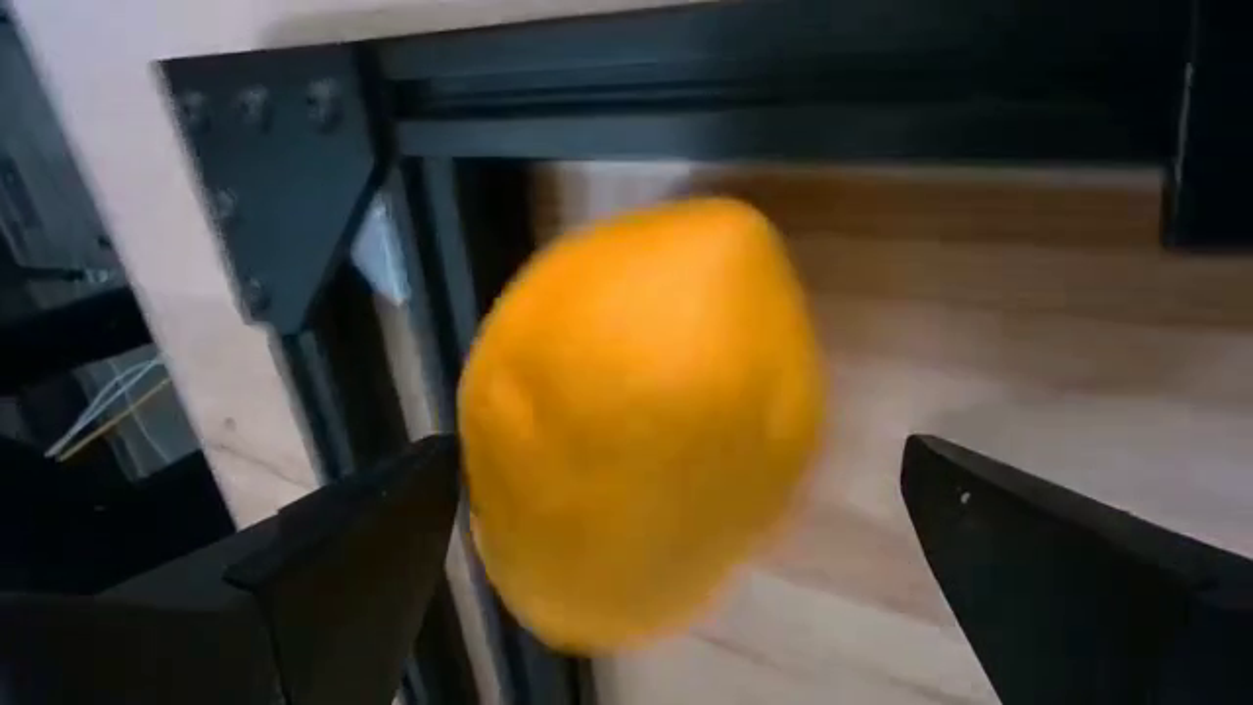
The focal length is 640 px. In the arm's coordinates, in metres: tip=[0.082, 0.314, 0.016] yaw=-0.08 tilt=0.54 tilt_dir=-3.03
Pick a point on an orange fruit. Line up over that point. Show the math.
Orange fruit: at (637, 423)
Going straight down, the gripper lands at: (689, 468)
Error right in the picture ~ 0.002 m
Error up in the picture ~ 0.021 m
Picture right, in the arm's axes = (cos(yaw), sin(yaw)) = (cos(-0.08), sin(-0.08)) = (0.997, -0.080)
Picture up, in the arm's axes = (-sin(yaw), cos(yaw)) = (0.080, 0.997)
Move = error right * picture right + error up * picture up = 0.002 * (0.997, -0.080) + 0.021 * (0.080, 0.997) = (0.004, 0.021) m
Goal = tip + move = (0.082, 0.314) + (0.004, 0.021) = (0.086, 0.335) m
Distance to move = sqrt(0.004**2 + 0.021**2) = 0.021 m
Lined up to begin with (within 0.02 m)? 0.021 >= 0.02, so no
